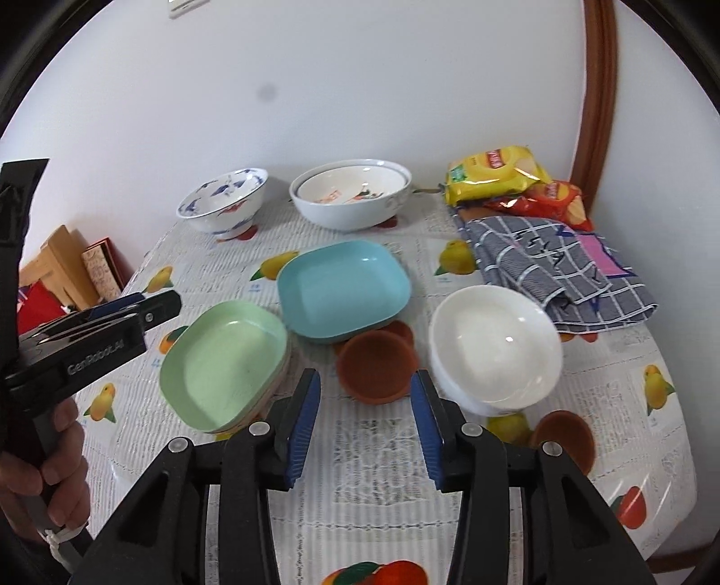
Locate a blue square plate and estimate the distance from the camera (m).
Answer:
(342, 288), 0.334 m

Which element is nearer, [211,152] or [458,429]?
[458,429]

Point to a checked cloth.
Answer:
(558,275)

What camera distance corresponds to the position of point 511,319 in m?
0.24

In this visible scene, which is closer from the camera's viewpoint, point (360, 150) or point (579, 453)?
point (579, 453)

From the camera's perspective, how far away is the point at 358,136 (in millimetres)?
455

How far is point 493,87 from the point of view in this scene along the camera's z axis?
36.3 centimetres

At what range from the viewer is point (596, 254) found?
0.30m

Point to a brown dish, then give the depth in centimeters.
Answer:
(378, 365), 24.8 centimeters

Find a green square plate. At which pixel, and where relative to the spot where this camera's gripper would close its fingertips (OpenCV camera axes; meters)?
(225, 360), offset (-0.152, 0.022, 0.139)

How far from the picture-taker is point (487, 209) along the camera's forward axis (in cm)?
43.1

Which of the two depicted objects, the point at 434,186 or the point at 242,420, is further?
the point at 434,186

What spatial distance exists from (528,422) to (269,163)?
23.29 inches

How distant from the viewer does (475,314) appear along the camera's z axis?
0.25 meters

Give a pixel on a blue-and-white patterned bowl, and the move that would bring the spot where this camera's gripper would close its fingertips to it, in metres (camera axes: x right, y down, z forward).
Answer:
(223, 198), offset (-0.291, -0.256, 0.352)

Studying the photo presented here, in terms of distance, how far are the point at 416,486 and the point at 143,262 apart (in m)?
0.61

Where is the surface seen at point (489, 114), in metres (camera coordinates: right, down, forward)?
(0.242, -0.376, 0.408)

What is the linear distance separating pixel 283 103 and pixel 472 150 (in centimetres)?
38.0

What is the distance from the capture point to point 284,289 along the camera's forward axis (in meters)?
0.32

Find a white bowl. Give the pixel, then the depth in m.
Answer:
[495,347], 0.245 m

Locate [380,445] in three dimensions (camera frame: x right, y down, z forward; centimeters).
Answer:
(1.2, 11.8, 21.4)

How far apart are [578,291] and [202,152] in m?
0.70

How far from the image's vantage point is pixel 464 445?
2.82 inches
